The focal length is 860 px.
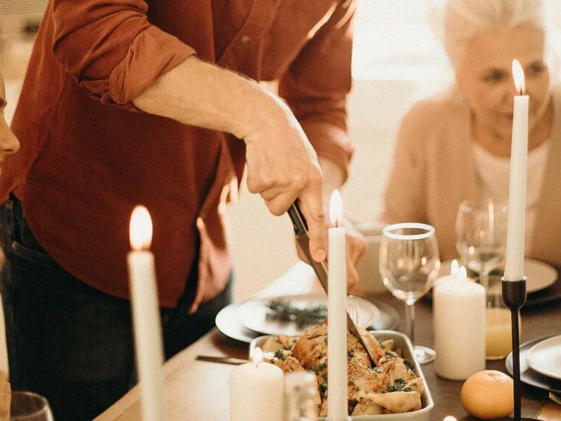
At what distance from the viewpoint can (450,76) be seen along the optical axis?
234cm

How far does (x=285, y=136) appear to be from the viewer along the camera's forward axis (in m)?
1.10

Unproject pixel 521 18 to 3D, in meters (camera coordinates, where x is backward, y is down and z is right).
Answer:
(-2.14, -0.48, 0.60)

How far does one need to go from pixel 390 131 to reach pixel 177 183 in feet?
6.39

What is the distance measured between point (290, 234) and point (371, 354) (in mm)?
2369

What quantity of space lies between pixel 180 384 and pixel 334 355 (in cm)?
60

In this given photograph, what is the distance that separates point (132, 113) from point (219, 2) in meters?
0.24

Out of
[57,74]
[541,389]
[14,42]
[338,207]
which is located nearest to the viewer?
[338,207]

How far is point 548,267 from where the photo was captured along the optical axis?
168 cm

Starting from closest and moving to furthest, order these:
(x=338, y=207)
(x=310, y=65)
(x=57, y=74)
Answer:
(x=338, y=207)
(x=57, y=74)
(x=310, y=65)

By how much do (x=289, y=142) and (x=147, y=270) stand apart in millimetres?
687

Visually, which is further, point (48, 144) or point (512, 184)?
point (48, 144)

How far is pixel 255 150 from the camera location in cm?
111

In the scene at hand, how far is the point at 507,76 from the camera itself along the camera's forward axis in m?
2.14

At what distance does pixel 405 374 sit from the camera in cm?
108

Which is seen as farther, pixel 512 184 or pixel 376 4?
pixel 376 4

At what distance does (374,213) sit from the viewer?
135 inches

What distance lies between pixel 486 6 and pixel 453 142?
395 mm

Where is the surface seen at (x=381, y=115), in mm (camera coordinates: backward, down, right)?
(-3294, -364, 390)

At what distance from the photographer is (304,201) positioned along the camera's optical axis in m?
1.14

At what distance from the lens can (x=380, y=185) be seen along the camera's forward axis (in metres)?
3.42

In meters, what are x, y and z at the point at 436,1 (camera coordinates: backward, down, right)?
(-2.98, -0.73, 0.54)

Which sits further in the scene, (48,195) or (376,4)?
(376,4)
